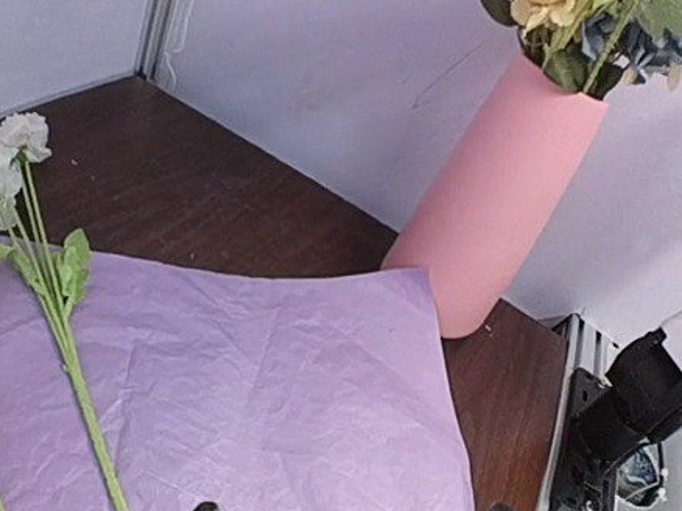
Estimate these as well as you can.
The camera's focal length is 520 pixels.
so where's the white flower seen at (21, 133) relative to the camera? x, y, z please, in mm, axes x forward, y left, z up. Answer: (445, 328, 126)
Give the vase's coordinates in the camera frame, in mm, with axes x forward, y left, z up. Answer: (437, -108, 26)
